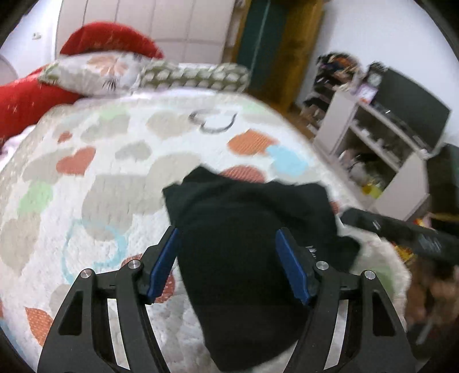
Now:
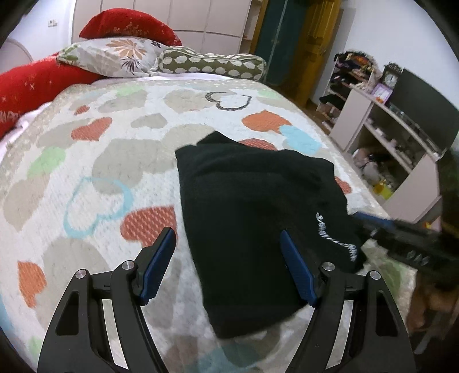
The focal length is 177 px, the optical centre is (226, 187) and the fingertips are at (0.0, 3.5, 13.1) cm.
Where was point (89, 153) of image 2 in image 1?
[77, 191]
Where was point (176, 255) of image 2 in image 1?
[175, 298]
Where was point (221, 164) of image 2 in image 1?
[210, 205]
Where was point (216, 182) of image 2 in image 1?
[206, 226]
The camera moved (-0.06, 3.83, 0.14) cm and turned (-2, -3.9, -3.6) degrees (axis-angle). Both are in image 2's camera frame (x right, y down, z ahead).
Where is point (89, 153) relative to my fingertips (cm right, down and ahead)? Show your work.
In image 1: (77, 191)
Lens distortion: too large to triangulate
Estimated depth ≈ 21.1 cm
Right of the camera ≈ -21.3 cm
Down from the camera ≈ -5.3 cm
Offset = (right, down, depth) - fingertips = (-21.3, -5.3, 21.1) - (0.0, 3.5, 13.1) = (-21.3, -8.8, 8.0) cm
Is that point where the fingertips would close? no
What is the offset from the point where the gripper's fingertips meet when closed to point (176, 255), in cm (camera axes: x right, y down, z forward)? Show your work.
In image 1: (175, 298)
Lens distortion: too large to triangulate
Estimated depth ≈ 14.8 cm
Right of the camera ≈ -4.5 cm
Down from the camera ≈ 6.1 cm
Offset = (right, down, depth) - fingertips = (-4.5, 6.1, 14.8) - (0.0, 3.5, 13.1) = (-4.5, 2.6, 1.7) cm
Is that point where the fingertips would close? no
